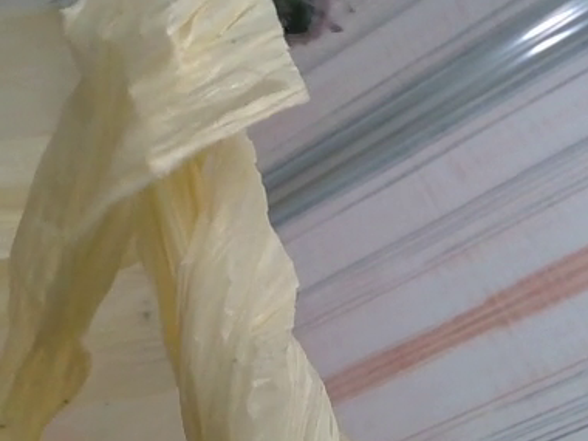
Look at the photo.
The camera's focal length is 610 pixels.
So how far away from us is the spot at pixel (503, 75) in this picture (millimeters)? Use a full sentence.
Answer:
From where the picture was taken, the spot at pixel (503, 75) is about 790 mm away.
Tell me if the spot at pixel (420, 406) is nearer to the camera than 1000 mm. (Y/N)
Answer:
Y
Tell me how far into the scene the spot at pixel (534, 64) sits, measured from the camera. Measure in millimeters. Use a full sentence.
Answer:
The spot at pixel (534, 64) lies at roughly 782 mm from the camera.
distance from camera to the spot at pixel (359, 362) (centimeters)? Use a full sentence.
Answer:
The distance between the lens and the spot at pixel (359, 362) is 68.3 cm.
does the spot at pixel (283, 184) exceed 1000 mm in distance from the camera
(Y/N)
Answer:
N
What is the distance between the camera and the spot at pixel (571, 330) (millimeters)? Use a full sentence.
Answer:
Measured from the camera, the spot at pixel (571, 330) is 599 mm away.
